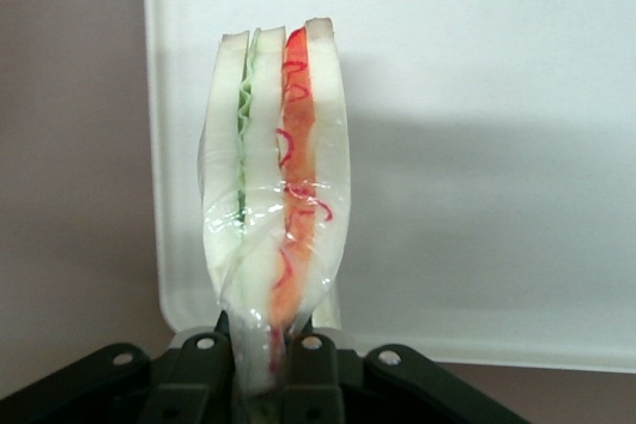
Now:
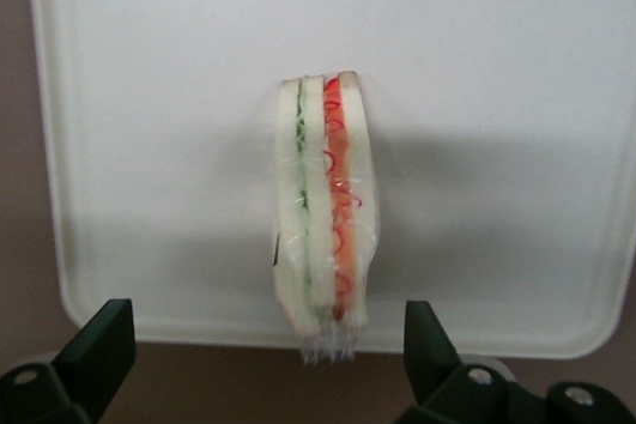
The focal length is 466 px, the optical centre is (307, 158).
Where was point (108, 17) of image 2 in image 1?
[221, 17]
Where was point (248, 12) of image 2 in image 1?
[369, 10]
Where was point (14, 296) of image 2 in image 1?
[110, 305]
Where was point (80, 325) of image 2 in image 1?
[179, 335]
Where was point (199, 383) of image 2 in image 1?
hidden
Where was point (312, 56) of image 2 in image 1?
[434, 57]
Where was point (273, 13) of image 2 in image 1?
[396, 12]
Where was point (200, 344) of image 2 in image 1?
hidden
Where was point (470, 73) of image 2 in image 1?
[603, 74]
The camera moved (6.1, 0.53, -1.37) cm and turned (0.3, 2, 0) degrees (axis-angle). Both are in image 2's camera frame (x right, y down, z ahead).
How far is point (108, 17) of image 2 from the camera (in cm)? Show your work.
Match in image 1: (221, 17)
Lens distortion: small
Without the rotation = (221, 17) rotated by (-0.3, -2, 0) degrees = (204, 19)
Shift in x = 204 - 108 = 96 px
Pixels from centre = 204 - 307 = -103 px
Depth = (focal length · move right - pixels from centre · move ahead) / shift = (466 · 6.1 - (-103) · (-1.37)) / 96 = (2842.6 - 141.11) / 96 = 2701.49 / 96 = 28.1 cm
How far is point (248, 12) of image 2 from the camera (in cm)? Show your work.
Match in image 1: (369, 10)
Lens distortion: small
Without the rotation = (369, 10) rotated by (-0.3, -2, 0) degrees = (352, 13)
Shift in x = 352 - 248 = 104 px
Pixels from centre = 352 - 307 = 45 px
Depth = (focal length · move right - pixels from centre · move ahead) / shift = (466 · 6.1 - 45 · (-1.37)) / 104 = (2842.6 - (-61.65)) / 104 = 2904.25 / 104 = 27.9 cm
